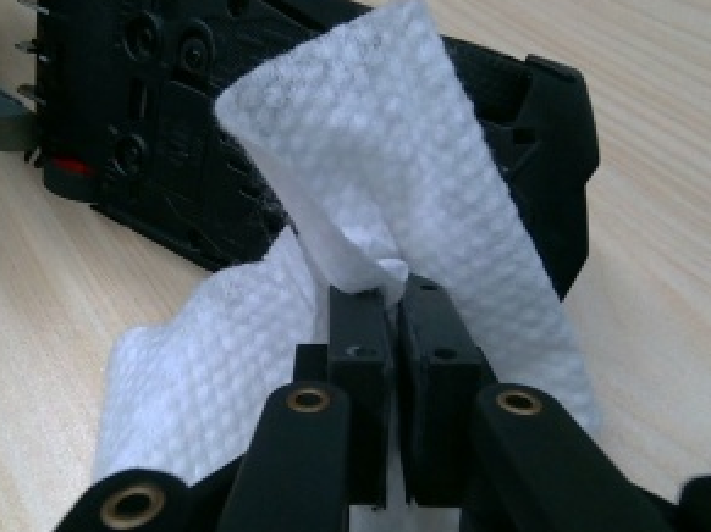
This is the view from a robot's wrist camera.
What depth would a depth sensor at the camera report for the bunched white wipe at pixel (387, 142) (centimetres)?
I'd estimate 9.0 centimetres.

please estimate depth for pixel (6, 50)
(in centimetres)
Roughly 20.7 centimetres.

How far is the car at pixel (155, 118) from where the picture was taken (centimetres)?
The depth is 13.4 centimetres.

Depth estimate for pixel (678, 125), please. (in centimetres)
Maybe 16.6 centimetres.

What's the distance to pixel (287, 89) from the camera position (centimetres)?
Around 8.5 centimetres.

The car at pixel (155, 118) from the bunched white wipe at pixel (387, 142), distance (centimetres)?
Around 7.4 centimetres, point to point.

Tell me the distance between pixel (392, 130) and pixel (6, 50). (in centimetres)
Around 19.9 centimetres, point to point.

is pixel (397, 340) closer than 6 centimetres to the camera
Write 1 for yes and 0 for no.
0

